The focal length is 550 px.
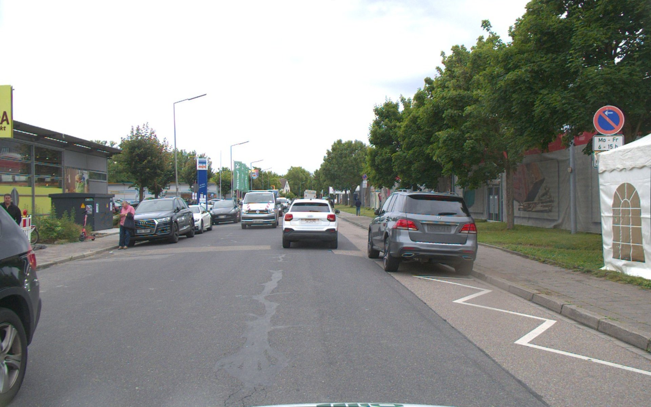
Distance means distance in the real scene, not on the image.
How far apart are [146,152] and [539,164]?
2513 cm

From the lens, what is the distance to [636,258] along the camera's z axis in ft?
38.5

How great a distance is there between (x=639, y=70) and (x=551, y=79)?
166 inches

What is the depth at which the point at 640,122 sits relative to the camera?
49.4 ft

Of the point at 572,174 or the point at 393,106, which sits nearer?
the point at 572,174

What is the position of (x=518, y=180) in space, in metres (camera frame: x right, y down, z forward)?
(9.70, -0.96, 28.35)

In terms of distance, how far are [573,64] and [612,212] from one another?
418 centimetres

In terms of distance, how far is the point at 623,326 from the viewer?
6.71 m

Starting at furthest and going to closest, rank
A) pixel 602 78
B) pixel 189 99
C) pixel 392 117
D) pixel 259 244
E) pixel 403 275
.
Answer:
pixel 392 117 > pixel 189 99 > pixel 259 244 > pixel 602 78 > pixel 403 275

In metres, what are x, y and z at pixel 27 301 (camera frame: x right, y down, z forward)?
(-2.54, 0.81, 4.58)

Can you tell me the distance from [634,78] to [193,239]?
16.4m

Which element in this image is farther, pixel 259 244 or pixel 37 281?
pixel 259 244

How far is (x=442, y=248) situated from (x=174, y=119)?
105 feet

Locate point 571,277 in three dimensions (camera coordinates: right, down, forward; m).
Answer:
(4.72, 1.45, 10.73)

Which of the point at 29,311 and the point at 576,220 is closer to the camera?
the point at 29,311

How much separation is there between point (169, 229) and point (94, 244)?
119 inches

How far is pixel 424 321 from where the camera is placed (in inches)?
281

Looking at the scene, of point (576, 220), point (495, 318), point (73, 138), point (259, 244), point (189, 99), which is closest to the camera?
point (495, 318)

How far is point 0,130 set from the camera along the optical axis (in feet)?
60.7

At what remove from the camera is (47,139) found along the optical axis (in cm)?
3027

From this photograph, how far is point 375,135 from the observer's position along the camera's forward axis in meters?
42.6

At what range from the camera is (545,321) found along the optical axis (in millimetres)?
7445

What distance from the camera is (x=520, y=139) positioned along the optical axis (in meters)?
16.6
